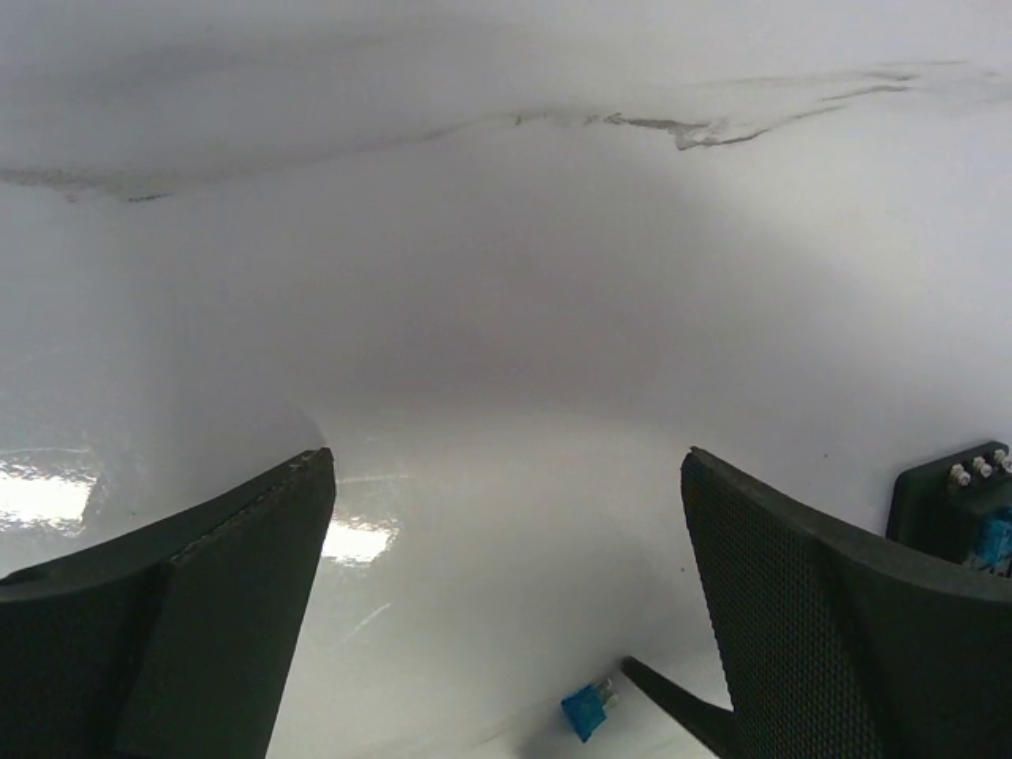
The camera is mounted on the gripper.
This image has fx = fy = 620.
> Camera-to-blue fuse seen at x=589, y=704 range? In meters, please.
Around 0.213 m.
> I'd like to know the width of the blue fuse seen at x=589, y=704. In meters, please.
Approximately 0.019 m.
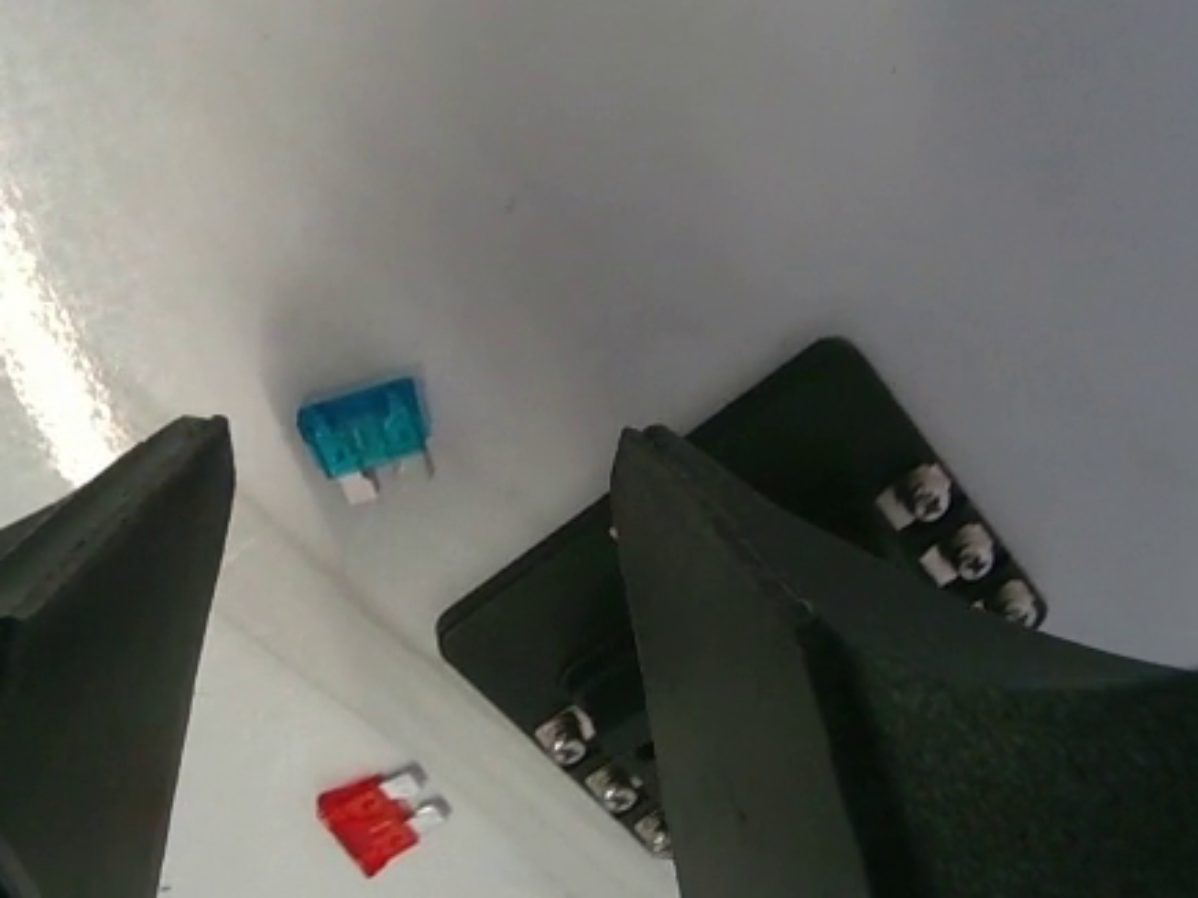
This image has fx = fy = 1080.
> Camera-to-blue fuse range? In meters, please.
Around 0.169 m.
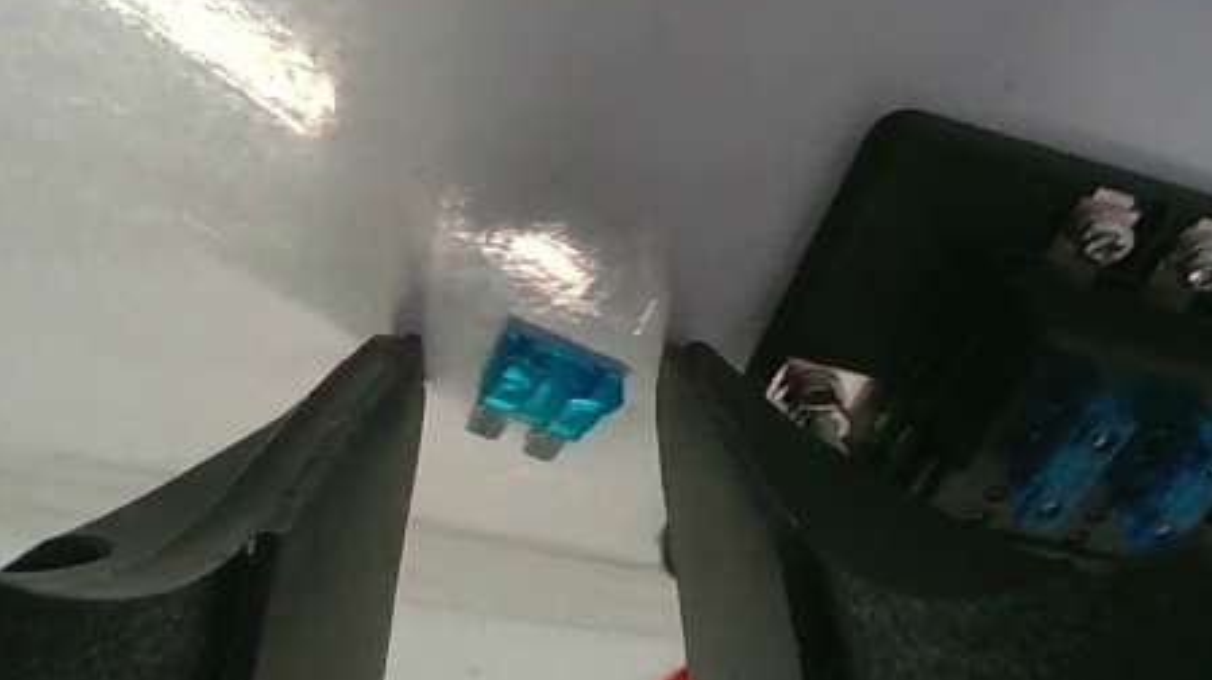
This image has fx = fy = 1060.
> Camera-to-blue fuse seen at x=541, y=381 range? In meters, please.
Around 0.149 m.
